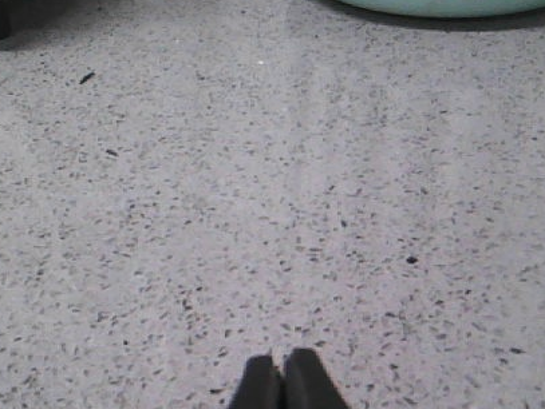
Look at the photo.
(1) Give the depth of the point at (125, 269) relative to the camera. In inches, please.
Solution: 8.1 inches
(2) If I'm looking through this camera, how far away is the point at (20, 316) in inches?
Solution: 7.6 inches
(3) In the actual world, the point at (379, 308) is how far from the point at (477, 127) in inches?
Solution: 4.4 inches
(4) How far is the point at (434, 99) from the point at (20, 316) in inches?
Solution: 7.4 inches
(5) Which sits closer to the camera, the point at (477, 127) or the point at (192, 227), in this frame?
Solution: the point at (192, 227)
